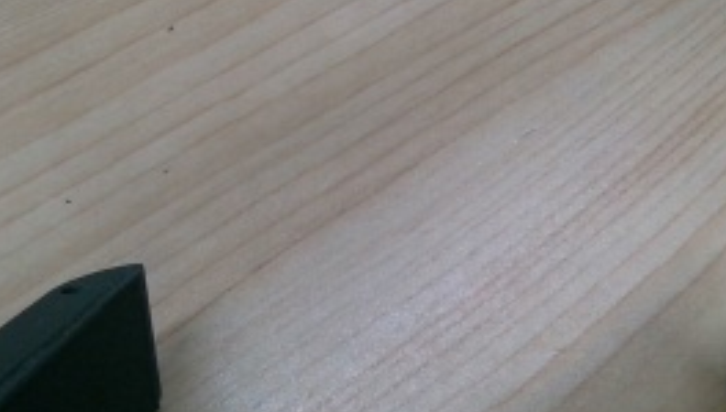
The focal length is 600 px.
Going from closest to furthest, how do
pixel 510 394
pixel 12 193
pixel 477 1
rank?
pixel 510 394
pixel 12 193
pixel 477 1

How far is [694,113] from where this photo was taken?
0.396 ft

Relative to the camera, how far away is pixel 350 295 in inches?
4.09

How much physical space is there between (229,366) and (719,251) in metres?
0.09

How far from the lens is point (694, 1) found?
5.37 inches

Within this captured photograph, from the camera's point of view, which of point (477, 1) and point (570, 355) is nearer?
point (570, 355)

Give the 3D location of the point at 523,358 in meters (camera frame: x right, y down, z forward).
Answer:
(0.027, 0.025, 0.097)

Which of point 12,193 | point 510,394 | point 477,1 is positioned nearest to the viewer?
point 510,394

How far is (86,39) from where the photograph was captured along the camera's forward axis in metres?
0.14

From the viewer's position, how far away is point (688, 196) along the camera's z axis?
0.365ft

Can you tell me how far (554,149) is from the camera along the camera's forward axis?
11.7 centimetres

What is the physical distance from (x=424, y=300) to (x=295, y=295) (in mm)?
23

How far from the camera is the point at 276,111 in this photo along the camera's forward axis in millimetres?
124

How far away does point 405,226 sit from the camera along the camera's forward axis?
4.34 inches

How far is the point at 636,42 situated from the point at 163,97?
10.2 cm

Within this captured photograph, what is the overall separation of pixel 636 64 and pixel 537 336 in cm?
6.6

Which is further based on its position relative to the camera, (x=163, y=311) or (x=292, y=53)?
(x=292, y=53)

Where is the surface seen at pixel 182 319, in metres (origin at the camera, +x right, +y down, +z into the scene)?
(-0.031, 0.020, 0.103)

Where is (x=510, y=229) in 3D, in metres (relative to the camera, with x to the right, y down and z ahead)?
(0.027, 0.004, 0.109)

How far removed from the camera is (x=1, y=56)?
134 mm

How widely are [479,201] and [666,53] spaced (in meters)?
0.06

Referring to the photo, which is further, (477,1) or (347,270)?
(477,1)
